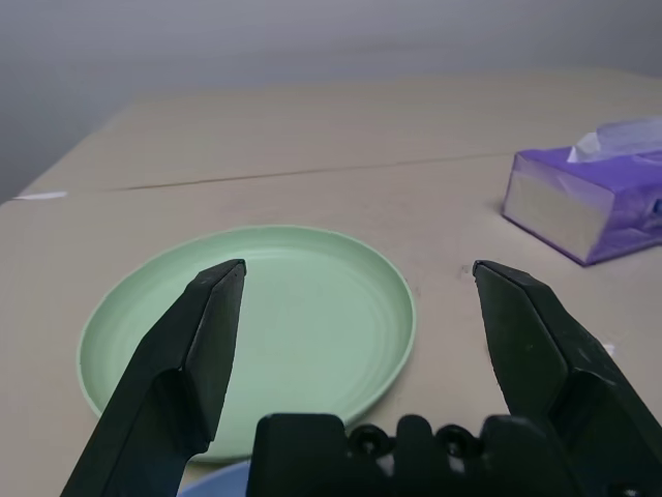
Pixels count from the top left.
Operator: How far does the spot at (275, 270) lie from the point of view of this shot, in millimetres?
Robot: Somewhere near 298 millimetres.
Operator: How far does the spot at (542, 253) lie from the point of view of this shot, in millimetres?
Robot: Somewhere near 321 millimetres.
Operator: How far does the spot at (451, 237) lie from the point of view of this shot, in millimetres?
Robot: Somewhere near 346 millimetres.
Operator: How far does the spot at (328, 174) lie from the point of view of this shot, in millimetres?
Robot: Somewhere near 476 millimetres.
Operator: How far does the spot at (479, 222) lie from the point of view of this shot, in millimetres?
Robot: Somewhere near 367 millimetres.
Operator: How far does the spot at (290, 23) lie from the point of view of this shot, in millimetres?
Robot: Somewhere near 1123 millimetres.
